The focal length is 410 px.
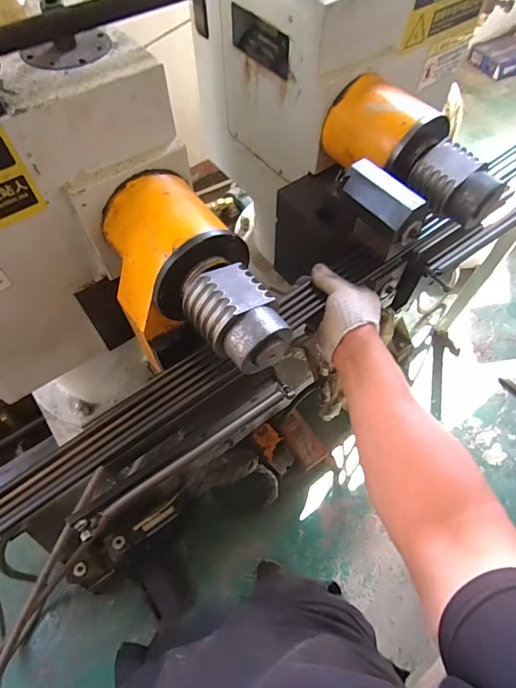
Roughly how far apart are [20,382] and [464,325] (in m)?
1.818

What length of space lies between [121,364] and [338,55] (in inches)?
24.69

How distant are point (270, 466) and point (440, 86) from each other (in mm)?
1181

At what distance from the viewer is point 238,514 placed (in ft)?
4.676

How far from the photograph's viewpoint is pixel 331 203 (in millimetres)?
612

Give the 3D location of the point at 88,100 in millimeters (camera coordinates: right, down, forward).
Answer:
(-172, -246, 411)

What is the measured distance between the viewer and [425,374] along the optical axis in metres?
1.823

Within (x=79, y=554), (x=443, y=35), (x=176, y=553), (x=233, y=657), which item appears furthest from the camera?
(x=176, y=553)

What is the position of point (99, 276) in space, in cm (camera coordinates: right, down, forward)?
(-22.6, -9.7, 58.0)

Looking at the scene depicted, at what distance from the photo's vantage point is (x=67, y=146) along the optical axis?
1.417 feet

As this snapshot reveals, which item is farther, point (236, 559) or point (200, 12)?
point (236, 559)

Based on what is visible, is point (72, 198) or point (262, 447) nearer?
point (72, 198)

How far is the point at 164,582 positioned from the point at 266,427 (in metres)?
0.591

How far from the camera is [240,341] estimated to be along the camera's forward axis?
409mm

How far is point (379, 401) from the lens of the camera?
17.91 inches

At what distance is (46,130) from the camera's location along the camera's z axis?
1.334 ft

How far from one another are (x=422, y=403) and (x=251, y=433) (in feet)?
2.657

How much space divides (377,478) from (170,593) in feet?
3.800

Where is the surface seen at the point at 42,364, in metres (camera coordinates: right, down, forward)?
(-0.338, 0.032, 0.637)

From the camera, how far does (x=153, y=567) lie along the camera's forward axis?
4.165 feet

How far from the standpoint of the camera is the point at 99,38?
0.447 m

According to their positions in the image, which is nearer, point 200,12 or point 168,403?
point 168,403

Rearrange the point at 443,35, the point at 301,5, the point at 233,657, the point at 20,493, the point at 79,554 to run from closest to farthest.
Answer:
the point at 233,657 < the point at 20,493 < the point at 301,5 < the point at 443,35 < the point at 79,554
